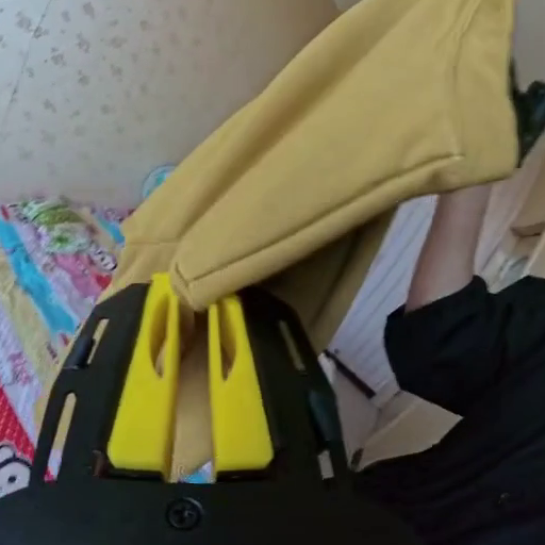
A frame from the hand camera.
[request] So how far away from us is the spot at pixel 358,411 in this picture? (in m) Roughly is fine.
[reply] Approx. 2.4 m.
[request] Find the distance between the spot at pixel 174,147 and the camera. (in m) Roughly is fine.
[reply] Approx. 1.8 m.
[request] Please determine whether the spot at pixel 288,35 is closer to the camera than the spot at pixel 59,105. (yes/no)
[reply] No.
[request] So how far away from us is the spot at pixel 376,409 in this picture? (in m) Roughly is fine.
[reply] Approx. 2.6 m.
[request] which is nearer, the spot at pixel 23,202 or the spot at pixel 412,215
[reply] The spot at pixel 23,202.
